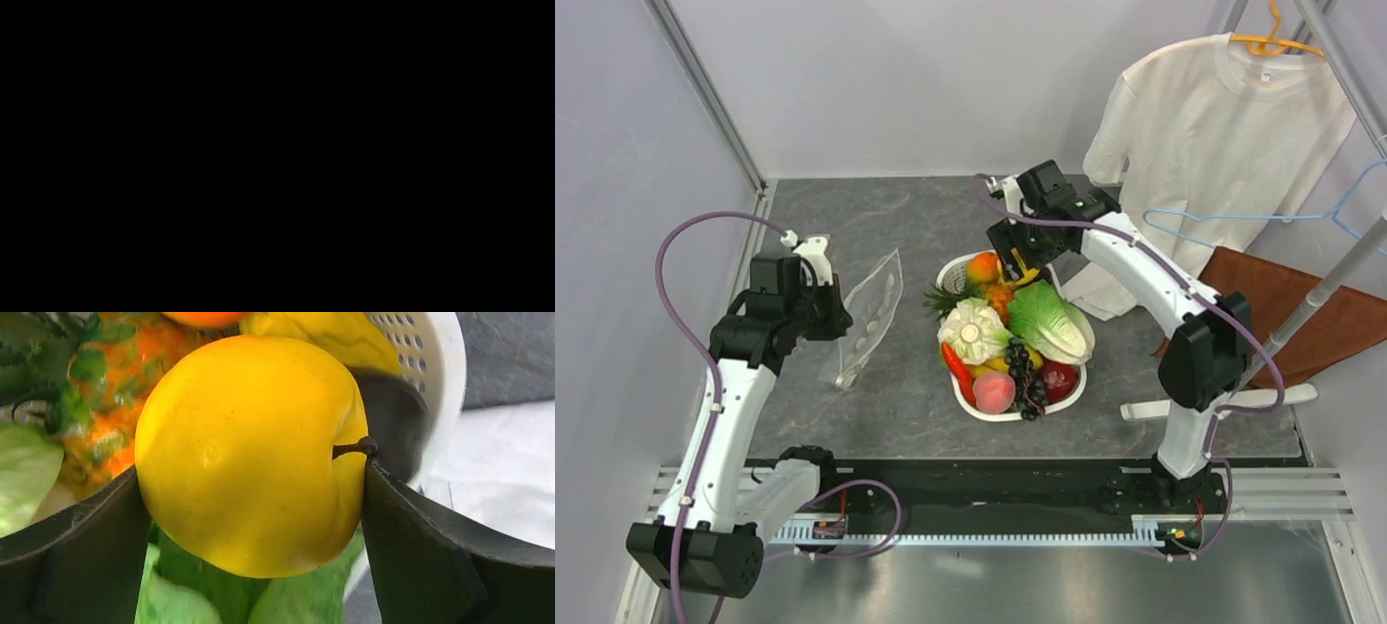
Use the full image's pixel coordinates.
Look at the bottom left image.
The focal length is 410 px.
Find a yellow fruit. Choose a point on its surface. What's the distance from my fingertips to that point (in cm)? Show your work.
Where the fingertips would meet: at (257, 471), depth ≈ 14.9 cm
Yellow fruit: at (249, 456), depth ≈ 10.9 cm
Ahead = object depth - fingertip depth = 10.9 - 14.9 = -4.0 cm
Right of the fingertips ≈ -0.2 cm
Down from the fingertips ≈ -0.9 cm
Straight-line distance = sqrt(ahead^2 + right^2 + down^2) = sqrt((-4.0)^2 + (-0.2)^2 + (-0.9)^2) = 4.1 cm
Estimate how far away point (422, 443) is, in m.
0.183
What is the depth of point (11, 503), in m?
0.149
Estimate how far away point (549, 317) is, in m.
0.254
